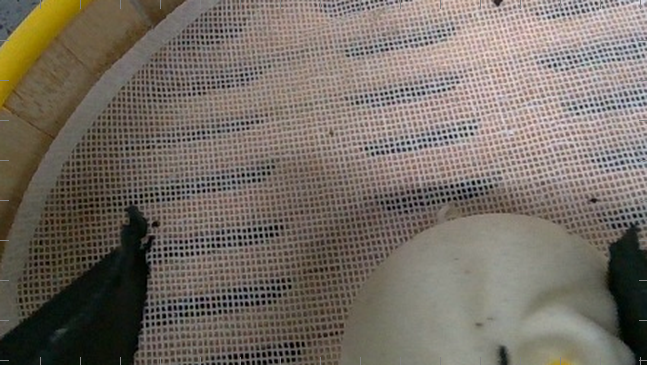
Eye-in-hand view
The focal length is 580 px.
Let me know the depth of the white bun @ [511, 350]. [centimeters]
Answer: 8.3 centimetres
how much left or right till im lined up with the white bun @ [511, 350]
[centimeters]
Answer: 1.8 centimetres to the right
